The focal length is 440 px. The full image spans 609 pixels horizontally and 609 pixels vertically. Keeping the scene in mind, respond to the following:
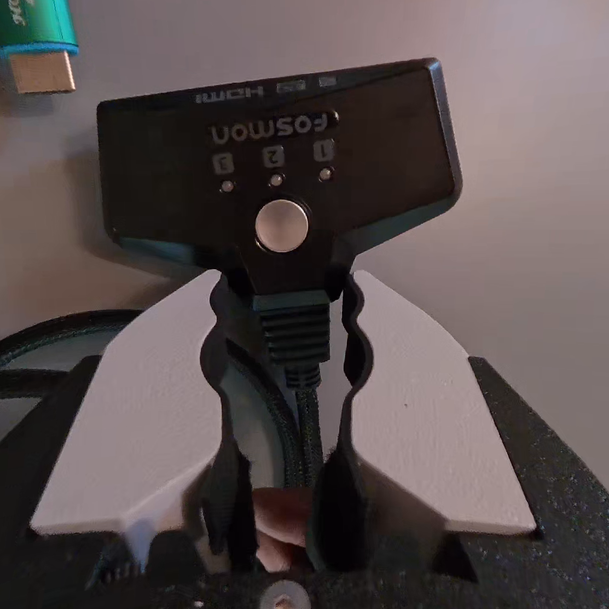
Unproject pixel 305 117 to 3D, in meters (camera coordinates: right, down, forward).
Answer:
(0.000, -0.049, 0.115)

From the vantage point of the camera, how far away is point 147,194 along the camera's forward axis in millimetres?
120

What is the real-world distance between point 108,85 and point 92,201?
35 mm

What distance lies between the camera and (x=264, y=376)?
0.150m

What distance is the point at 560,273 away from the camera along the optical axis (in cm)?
18.3

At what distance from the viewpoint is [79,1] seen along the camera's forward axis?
0.415 feet

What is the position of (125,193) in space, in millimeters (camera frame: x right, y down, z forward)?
(-50, -30, 120)

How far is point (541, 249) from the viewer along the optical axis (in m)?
0.179

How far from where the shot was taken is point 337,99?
115 millimetres

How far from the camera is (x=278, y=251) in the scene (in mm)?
124

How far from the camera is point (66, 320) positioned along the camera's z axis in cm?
13.4

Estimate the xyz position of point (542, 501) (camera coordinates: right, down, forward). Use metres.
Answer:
(0.036, 0.030, 0.067)

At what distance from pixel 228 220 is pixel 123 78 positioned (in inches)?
2.27

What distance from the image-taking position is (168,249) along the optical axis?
0.126 metres

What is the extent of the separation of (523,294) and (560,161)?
2.10 inches
